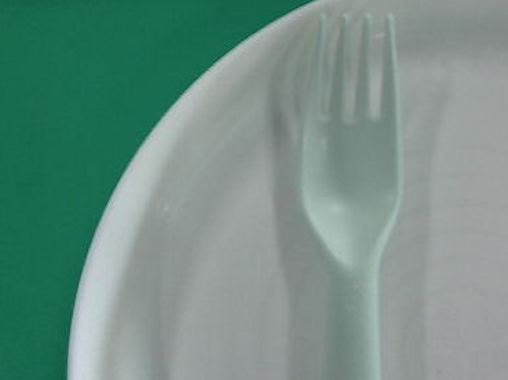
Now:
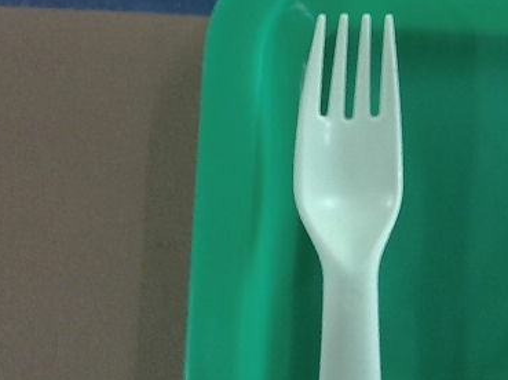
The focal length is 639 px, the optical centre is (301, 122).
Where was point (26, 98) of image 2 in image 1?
out of view
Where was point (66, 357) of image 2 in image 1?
out of view
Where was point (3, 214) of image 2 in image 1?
out of view
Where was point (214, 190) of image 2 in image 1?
out of view
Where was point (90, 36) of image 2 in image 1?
out of view
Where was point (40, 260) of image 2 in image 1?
out of view
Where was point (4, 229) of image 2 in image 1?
out of view
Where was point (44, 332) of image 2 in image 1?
out of view
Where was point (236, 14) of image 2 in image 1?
out of view
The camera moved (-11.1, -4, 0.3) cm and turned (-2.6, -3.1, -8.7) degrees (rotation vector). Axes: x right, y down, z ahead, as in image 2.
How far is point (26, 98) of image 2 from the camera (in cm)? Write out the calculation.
Match in image 1: out of view, so can't triangulate
Estimated depth ~ 18.7 cm
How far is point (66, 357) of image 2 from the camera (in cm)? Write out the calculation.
Match in image 1: out of view, so can't triangulate
Estimated depth ~ 18.8 cm
